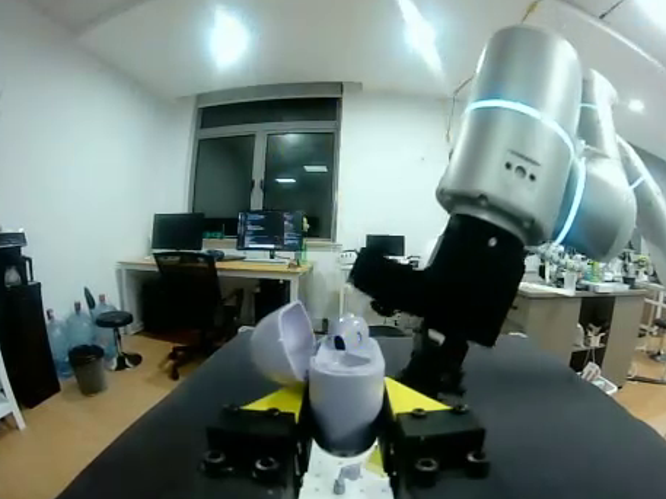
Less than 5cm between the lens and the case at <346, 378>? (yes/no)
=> no
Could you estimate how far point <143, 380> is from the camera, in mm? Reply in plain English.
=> The distance from the camera to point <143, 380> is 1602mm.
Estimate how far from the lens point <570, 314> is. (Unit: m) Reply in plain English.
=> The distance between the lens and point <570, 314> is 1.217m.
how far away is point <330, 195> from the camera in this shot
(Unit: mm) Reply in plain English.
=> In this image, the depth of point <330, 195> is roughly 2949mm.
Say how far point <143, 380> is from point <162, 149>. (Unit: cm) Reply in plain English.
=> A string stretched from point <143, 380> to point <162, 149> would measure 226.8cm.
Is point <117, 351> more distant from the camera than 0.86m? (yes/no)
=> yes
